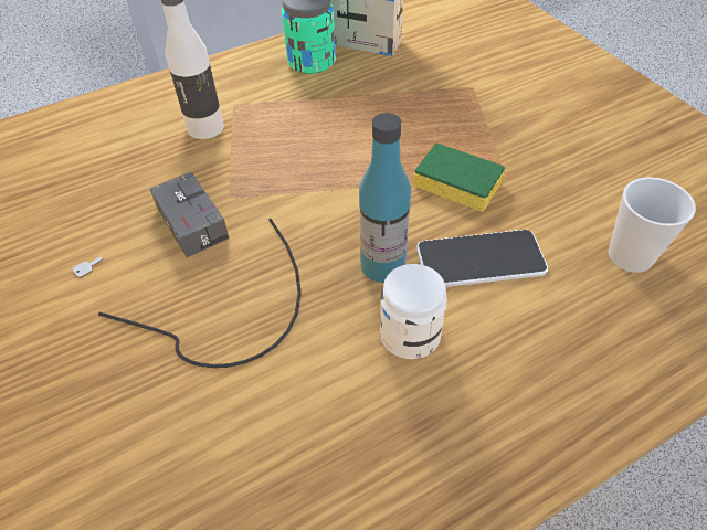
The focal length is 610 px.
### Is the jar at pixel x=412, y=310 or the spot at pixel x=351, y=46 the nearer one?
jar at pixel x=412, y=310

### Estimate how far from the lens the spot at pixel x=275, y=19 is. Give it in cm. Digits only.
211.8

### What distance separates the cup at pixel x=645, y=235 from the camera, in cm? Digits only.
72.2

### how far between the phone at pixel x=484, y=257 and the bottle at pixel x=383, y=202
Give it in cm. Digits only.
19.3

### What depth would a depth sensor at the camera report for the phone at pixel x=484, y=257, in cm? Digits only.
79.4

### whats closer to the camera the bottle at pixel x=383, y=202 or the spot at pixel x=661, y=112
bottle at pixel x=383, y=202

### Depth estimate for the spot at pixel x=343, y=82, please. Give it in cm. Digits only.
106.7

